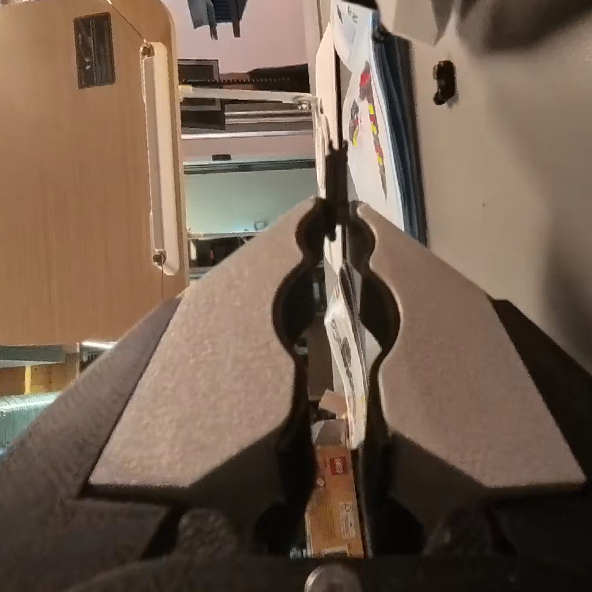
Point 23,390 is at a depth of 4958 mm.
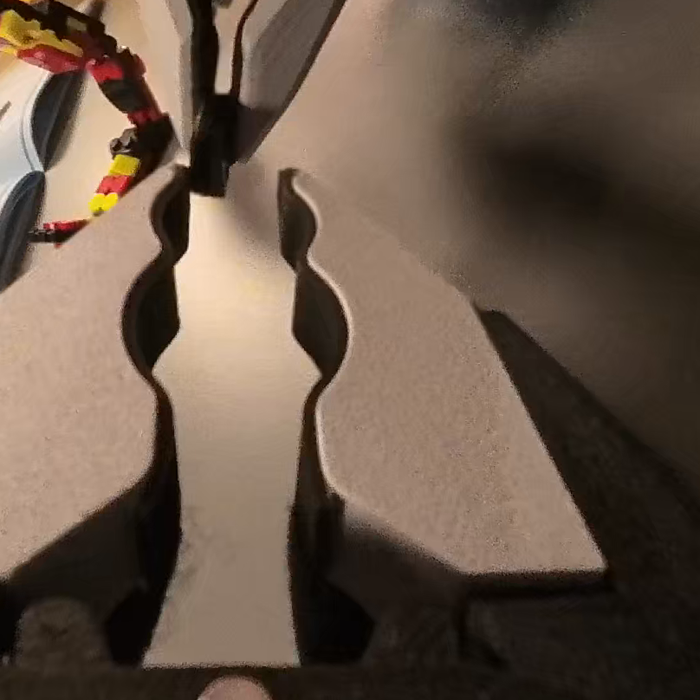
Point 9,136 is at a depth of 302 mm.
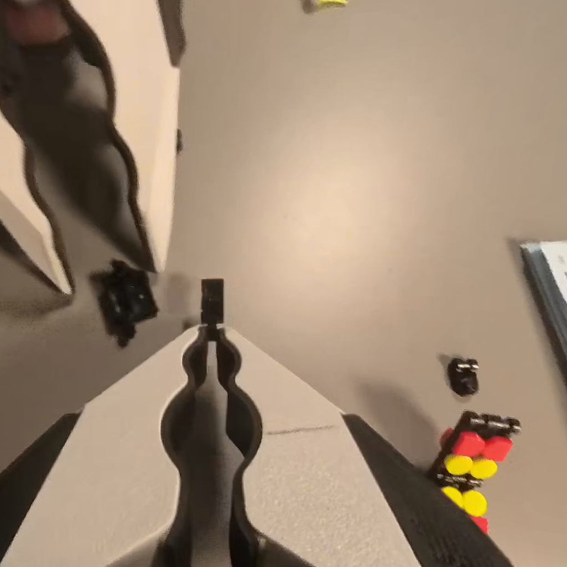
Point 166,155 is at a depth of 153 mm.
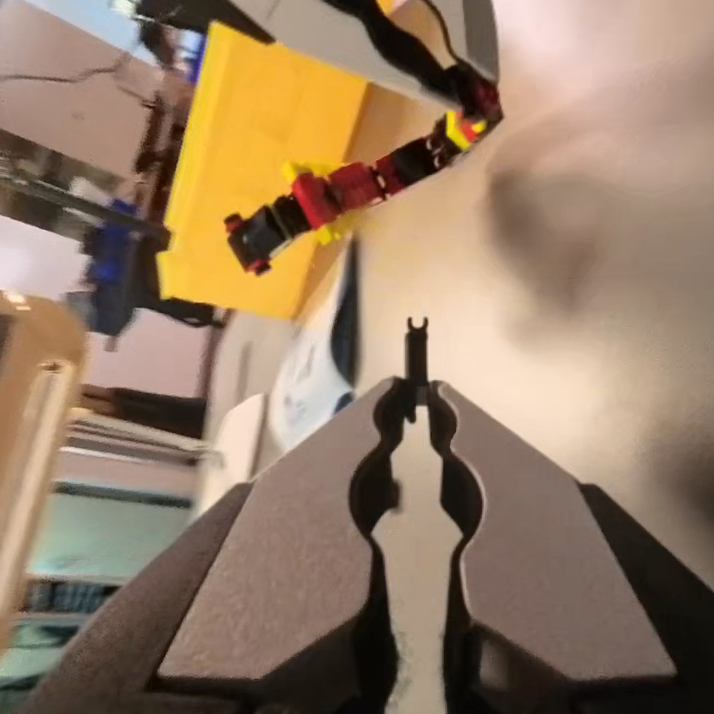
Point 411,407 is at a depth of 140 mm.
